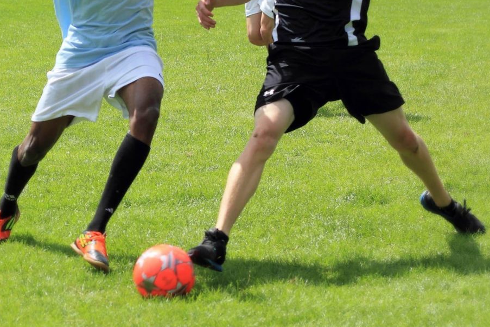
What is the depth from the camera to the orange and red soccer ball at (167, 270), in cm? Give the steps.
Edges: (133, 270), (193, 270)
Actual size parallel to the image plane ~ 30.0 cm
Size in the image = 193 - 133 = 60 px
Focal length ~ 1180 px
Depth = focal length * actual size / size in the image = 1180 * 30.0 / 60 = 590.0 cm
